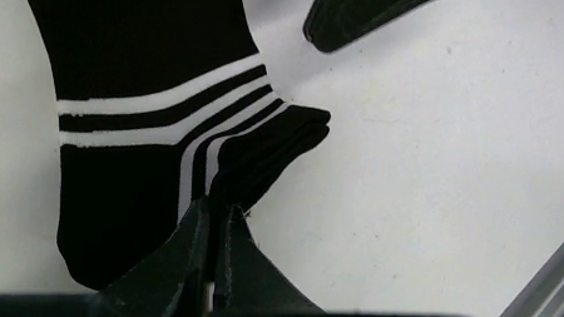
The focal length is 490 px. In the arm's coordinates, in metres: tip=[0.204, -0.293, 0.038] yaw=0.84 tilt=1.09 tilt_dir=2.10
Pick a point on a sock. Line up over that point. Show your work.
Sock: at (173, 118)
Where the gripper would land: (183, 214)
Offset right in the image: about -0.007 m
Offset up in the image: about 0.033 m
Image right, in the arm's axes = (cos(yaw), sin(yaw)) = (cos(0.84), sin(0.84)) = (0.667, 0.745)
Image up, in the arm's axes = (-sin(yaw), cos(yaw)) = (-0.745, 0.667)
Move = offset right * image right + offset up * image up = -0.007 * (0.667, 0.745) + 0.033 * (-0.745, 0.667) = (-0.029, 0.017) m
Goal = tip + move = (0.204, -0.293) + (-0.029, 0.017) = (0.175, -0.276) m
Distance to move = sqrt((-0.029)^2 + 0.017^2) = 0.034 m
Lined up before the move (within 0.02 m)? 0.034 >= 0.02, so no
